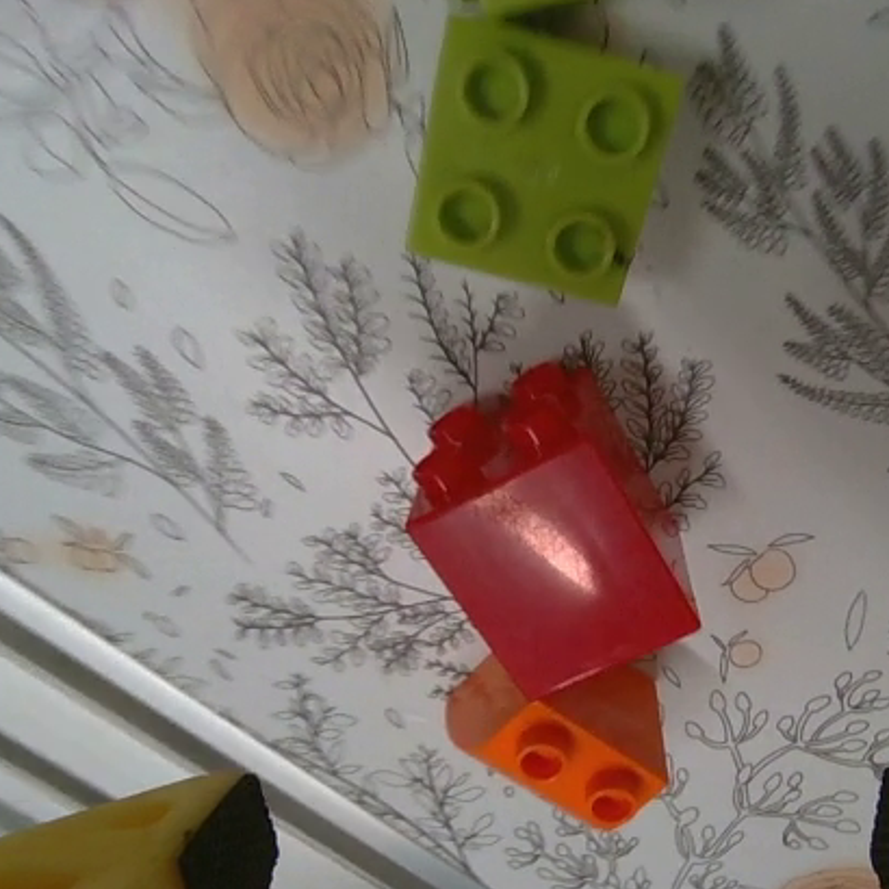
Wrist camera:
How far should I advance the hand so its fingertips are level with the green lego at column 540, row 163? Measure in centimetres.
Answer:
5.1
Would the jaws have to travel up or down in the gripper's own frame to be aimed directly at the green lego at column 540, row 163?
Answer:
up
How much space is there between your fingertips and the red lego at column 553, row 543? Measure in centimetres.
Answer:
4.2
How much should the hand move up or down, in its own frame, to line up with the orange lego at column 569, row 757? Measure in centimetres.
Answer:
down 3.4
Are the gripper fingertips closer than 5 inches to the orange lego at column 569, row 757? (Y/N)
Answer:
Y.
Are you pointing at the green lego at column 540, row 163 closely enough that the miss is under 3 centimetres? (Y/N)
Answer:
N.
